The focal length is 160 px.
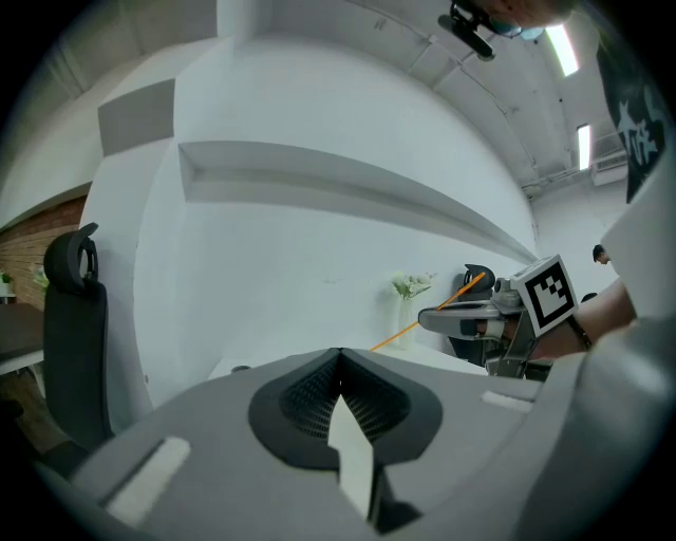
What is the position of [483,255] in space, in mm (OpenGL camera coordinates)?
(1184, 118, -1031)

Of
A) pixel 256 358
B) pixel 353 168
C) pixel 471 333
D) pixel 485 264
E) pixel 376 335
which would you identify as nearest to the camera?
pixel 471 333

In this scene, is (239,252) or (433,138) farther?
(433,138)

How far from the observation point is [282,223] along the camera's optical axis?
554mm

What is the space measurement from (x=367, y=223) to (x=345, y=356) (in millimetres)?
641

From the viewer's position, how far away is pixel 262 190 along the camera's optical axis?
534 millimetres

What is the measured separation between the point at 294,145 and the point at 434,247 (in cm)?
83.0

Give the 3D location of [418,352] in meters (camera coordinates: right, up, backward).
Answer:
(0.324, -0.332, -0.556)

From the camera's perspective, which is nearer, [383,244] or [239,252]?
[239,252]

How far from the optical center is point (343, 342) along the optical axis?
1.963 ft

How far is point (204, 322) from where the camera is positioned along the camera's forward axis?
43.8cm

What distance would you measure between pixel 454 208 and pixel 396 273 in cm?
55.7

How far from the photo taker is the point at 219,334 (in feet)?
1.487

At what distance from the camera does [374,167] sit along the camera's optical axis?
1.733 ft

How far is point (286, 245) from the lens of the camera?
0.555m

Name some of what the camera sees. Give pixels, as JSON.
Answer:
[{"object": "stick", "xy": [408, 329]}]

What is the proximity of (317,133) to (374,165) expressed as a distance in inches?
9.16

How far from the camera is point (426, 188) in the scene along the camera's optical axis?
2.067 feet
